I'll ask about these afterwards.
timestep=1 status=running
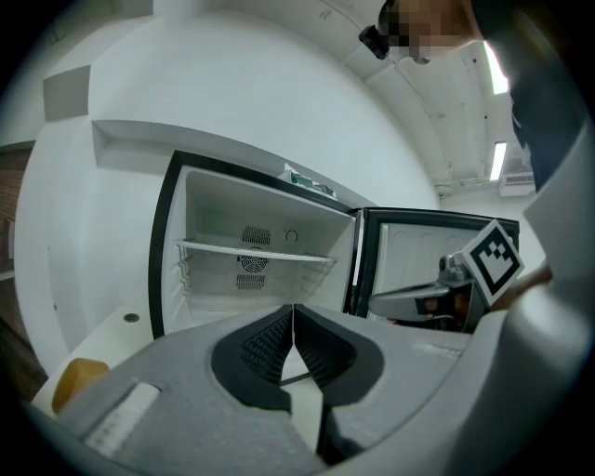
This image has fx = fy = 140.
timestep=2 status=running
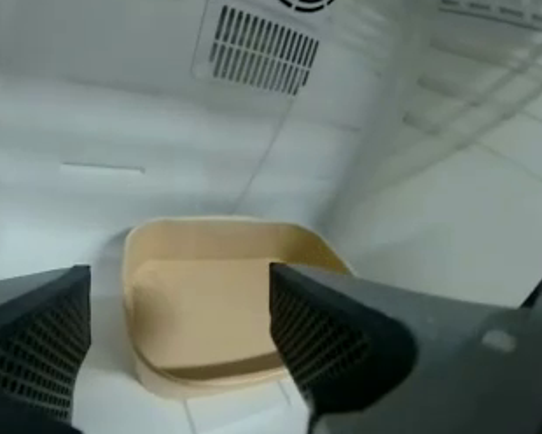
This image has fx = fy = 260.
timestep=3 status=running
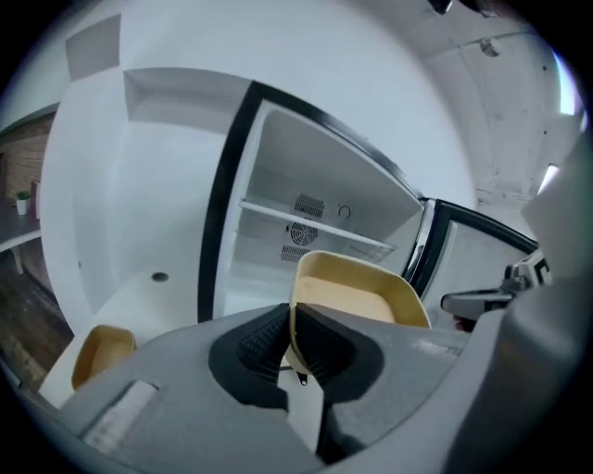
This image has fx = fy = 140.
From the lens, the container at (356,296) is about 160 millimetres away.
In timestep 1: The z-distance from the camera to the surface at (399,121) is 1500 millimetres.
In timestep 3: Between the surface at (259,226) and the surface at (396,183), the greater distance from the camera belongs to the surface at (259,226).
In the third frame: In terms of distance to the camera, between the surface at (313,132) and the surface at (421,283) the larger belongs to the surface at (421,283).
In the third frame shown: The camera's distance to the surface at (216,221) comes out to 135 millimetres.
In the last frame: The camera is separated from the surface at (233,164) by 126 millimetres.
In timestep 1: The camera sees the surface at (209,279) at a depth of 362 millimetres.
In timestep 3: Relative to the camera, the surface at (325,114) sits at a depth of 140 millimetres.
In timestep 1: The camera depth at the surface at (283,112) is 526 millimetres.
